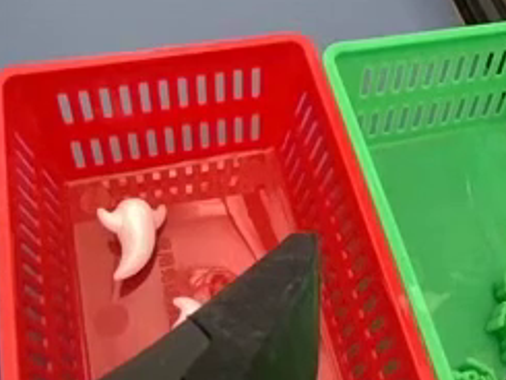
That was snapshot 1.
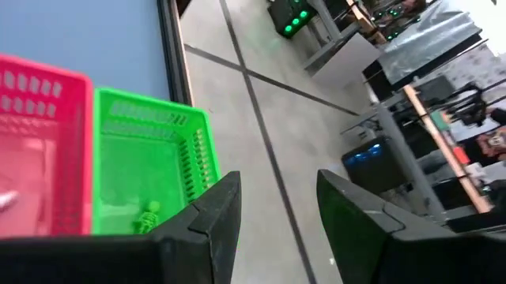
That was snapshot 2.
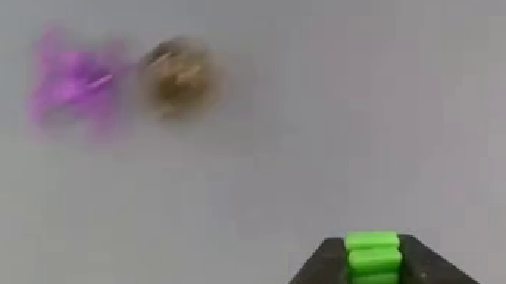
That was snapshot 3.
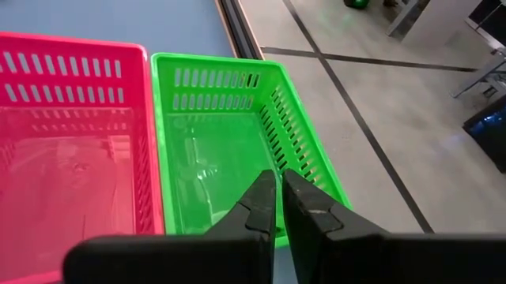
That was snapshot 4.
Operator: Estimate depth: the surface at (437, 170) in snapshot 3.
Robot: 15.3cm.
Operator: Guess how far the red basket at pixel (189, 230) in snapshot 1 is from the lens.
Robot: 27.3cm.
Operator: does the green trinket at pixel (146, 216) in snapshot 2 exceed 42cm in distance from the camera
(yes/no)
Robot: No.
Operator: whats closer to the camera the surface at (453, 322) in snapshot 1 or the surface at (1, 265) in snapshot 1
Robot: The surface at (1, 265) in snapshot 1.
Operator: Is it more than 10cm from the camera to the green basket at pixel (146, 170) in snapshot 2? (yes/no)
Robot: Yes.
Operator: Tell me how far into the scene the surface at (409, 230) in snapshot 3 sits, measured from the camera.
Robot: 15.5cm.
